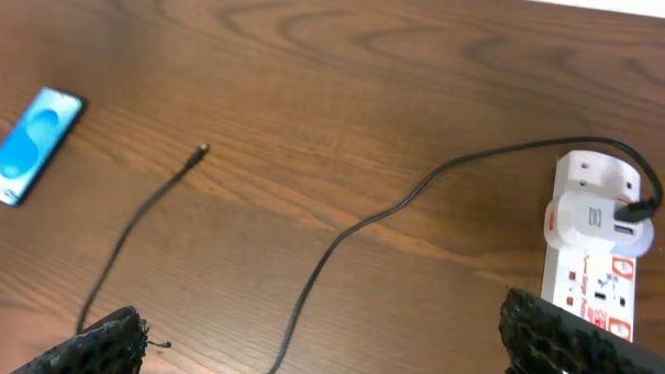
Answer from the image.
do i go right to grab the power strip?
Yes

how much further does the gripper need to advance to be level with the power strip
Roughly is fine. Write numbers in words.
Eighteen centimetres

